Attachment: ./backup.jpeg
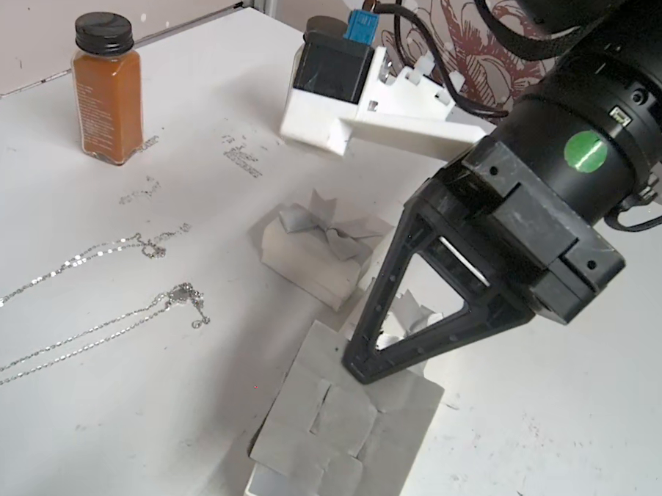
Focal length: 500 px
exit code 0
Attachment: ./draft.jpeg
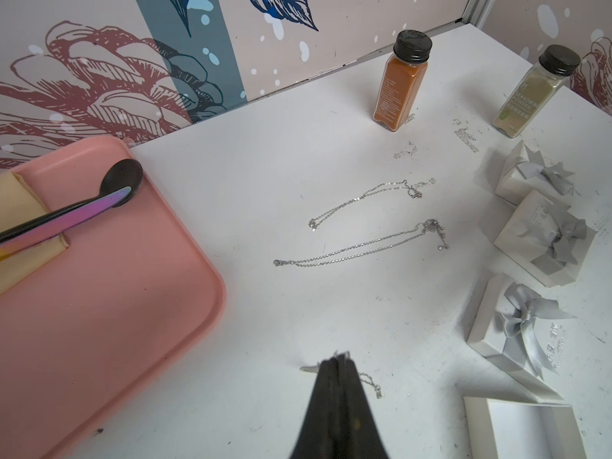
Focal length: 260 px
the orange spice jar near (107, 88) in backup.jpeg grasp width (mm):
52
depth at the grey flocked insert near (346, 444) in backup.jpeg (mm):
224
